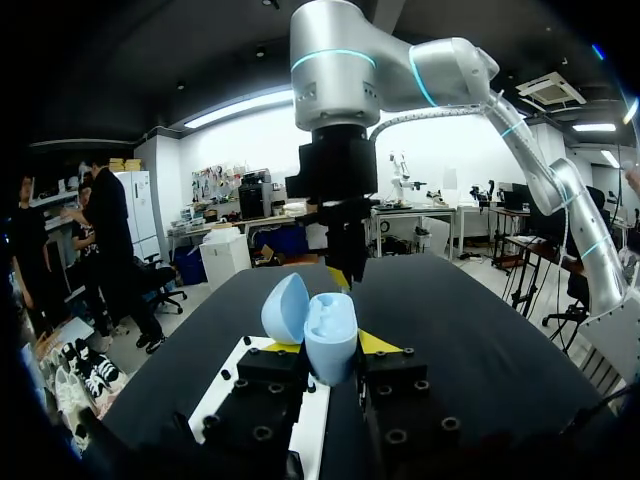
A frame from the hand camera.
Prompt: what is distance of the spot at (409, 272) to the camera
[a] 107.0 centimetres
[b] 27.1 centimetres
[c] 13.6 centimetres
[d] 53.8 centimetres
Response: [d]

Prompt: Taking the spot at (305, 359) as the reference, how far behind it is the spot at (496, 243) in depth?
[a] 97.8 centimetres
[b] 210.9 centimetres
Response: [b]

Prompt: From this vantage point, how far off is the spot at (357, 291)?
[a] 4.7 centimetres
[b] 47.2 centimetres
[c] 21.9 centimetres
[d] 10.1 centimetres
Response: [b]

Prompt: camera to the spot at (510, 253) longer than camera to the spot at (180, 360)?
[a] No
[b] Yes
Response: [b]

